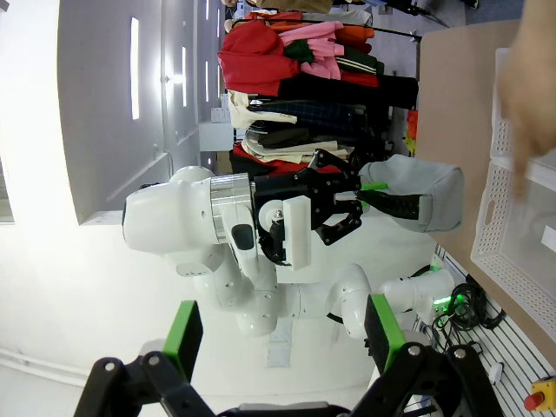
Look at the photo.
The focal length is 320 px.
The camera's distance to the surface at <137, 102> is greater than its distance to the surface at <534, 358> by 2.3 meters.
The surface at <116, 326> appears at a camera distance of 2.1 meters.
Compared with the surface at <230, 178>, the surface at <42, 271> is farther from the lens by 1.5 meters.
Judging by eye, the surface at <258, 104> is 1.7 meters from the camera.
As the crow flies, the surface at <137, 102> to the surface at <534, 358> is 3.4 meters.
The surface at <114, 234> has a depth from the camera of 1.8 meters.
The surface at <116, 326> lies at a distance from the surface at <258, 104> of about 1.9 meters.
